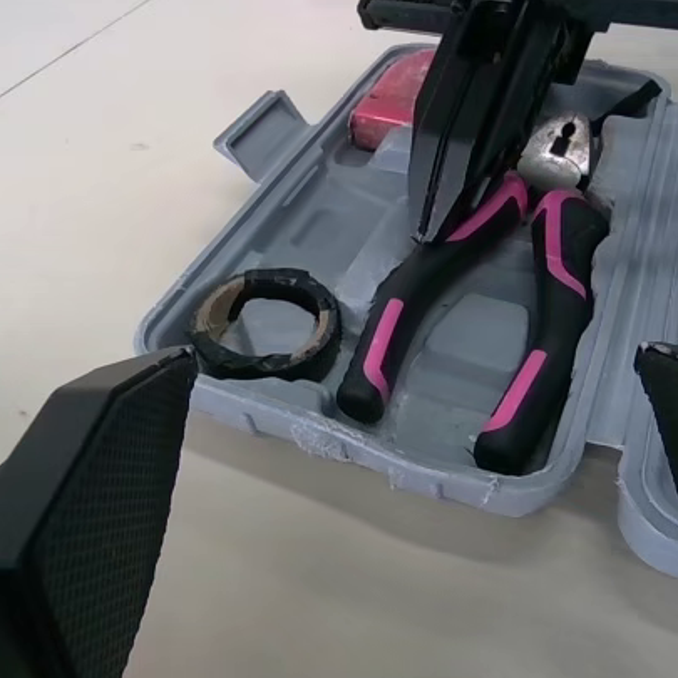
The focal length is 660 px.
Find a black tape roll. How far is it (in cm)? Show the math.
Position in the image: (287, 285)
Opposite edges: (191, 322), (339, 325)
Size in pixels = √((339 - 191)² + (325 - 322)²) = 148 px
True size ≈ 4.2 cm
Depth = focal length · true size / size in pixels = 660 · 4.2 / 148 = 18.7 cm
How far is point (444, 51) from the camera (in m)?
0.201
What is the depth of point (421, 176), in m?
0.198
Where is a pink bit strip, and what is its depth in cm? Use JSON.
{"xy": [509, 404], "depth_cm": 15.6}
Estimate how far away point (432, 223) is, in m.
0.194
